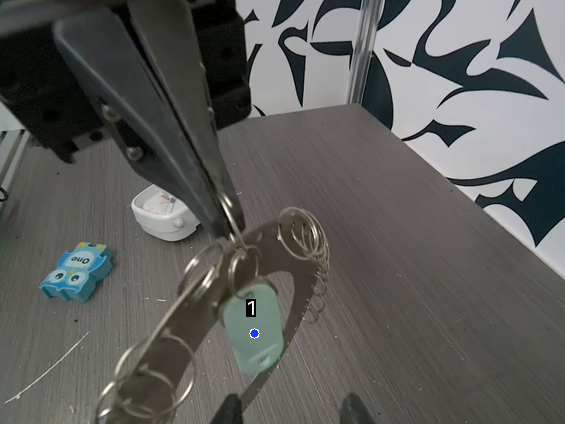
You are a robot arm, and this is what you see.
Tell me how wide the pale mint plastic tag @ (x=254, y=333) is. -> It measures about 2.2 centimeters.
